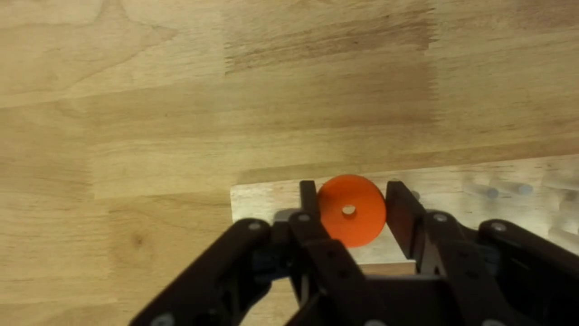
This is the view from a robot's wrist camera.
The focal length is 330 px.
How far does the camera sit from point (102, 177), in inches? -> 9.6 in
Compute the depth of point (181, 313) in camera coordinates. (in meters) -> 0.081 m
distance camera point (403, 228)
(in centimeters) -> 14.3 cm
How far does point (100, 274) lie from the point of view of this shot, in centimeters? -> 24.5 cm
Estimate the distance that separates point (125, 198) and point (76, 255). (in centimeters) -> 6.0 cm
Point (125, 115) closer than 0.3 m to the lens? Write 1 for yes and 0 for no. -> 1
